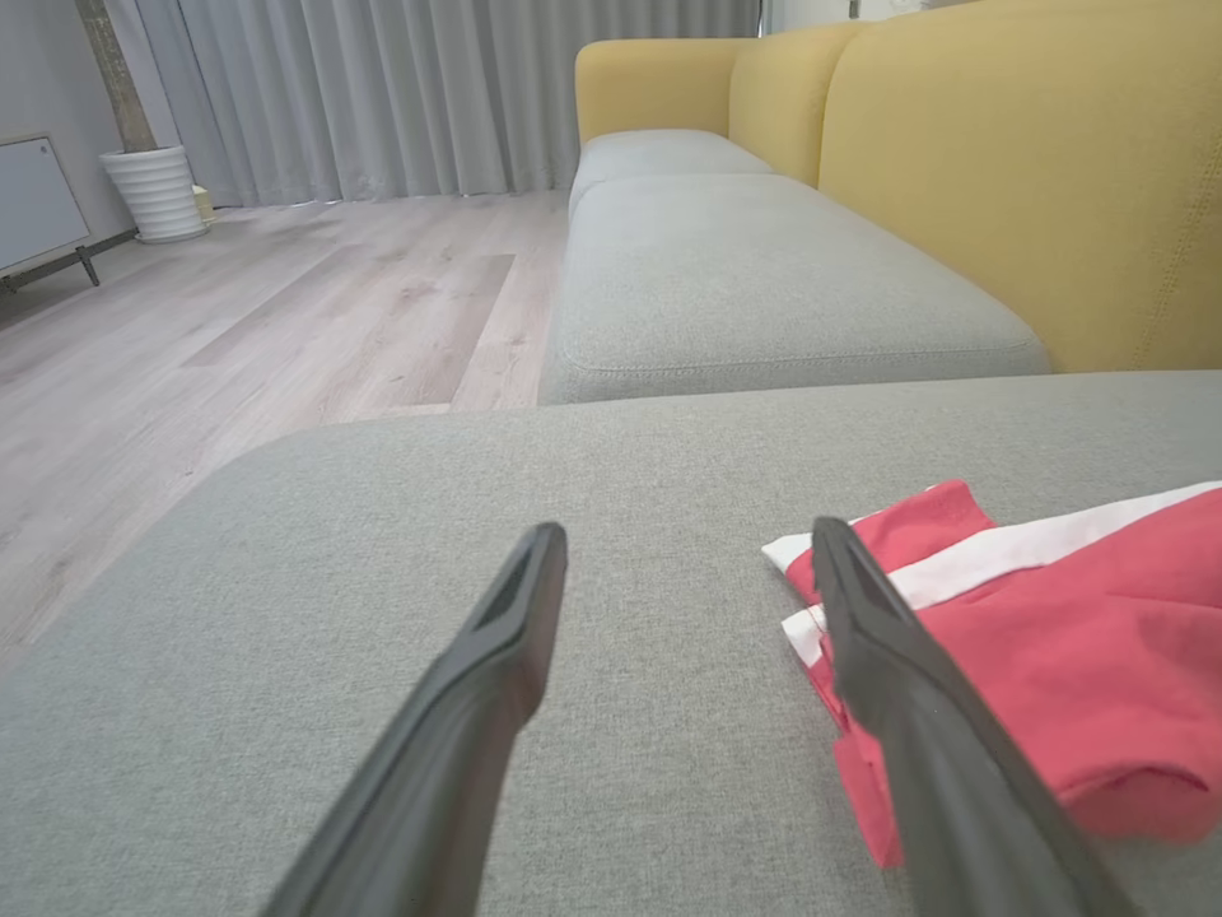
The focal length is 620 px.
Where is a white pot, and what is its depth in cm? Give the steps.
Pixel: (157, 190)
Edges: (127, 206), (191, 175)
Apparent span = √((191 - 127)² + (206 - 175)²) = 71 px
True span ≈ 30.0 cm
Distance = focal length · true span / apparent span = 620 · 30.0 / 71 = 262.0 cm
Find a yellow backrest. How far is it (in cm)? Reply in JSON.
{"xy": [1144, 178], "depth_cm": 58.7}
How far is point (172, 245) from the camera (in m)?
2.615
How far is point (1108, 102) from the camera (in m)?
0.625
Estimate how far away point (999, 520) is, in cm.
32.2
